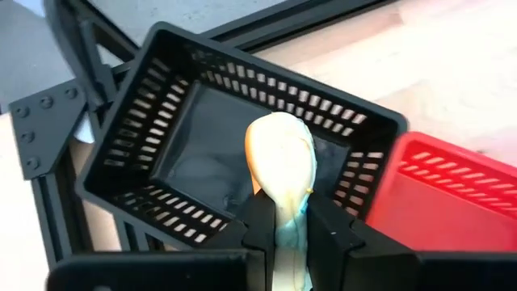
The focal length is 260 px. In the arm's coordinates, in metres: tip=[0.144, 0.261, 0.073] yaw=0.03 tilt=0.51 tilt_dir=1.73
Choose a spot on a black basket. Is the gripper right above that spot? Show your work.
Black basket: at (166, 173)
Going straight down, the gripper lands at: (284, 194)
Error right in the image ≈ -0.089 m
Error up in the image ≈ 0.015 m
Image right, in the arm's axes = (cos(yaw), sin(yaw)) = (cos(0.03), sin(0.03)) = (1.000, 0.030)
Image up, in the arm's axes = (-sin(yaw), cos(yaw)) = (-0.030, 1.000)
Move = error right × image right + error up × image up = -0.089 × (1.000, 0.030) + 0.015 × (-0.030, 1.000) = (-0.089, 0.012) m
New position = tip + move = (0.144, 0.261) + (-0.089, 0.012) = (0.055, 0.273) m
Distance to move = √((-0.089)² + 0.012²) = 0.090 m
Lined up (within 0.02 m)? 0.090 ≥ 0.02, so no
